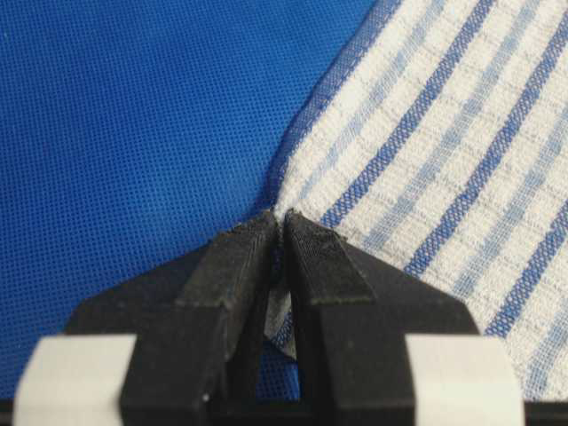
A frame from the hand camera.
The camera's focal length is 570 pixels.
The towel at <443, 133> and the spot at pixel <156, 299> are 0.103m apart.
The towel at <443, 133> lies at roughly 0.158m from the camera.
The spot at pixel <272, 143> has a depth from the camera of 0.156m.
The camera is separated from the spot at pixel <156, 299> by 0.086m.
The camera depth at the spot at pixel <256, 153> is 0.155m.
In camera coordinates, the spot at pixel <560, 31> has a depth of 0.165m.
From the viewpoint of this photo, the spot at pixel <56, 16> is 0.169m away.
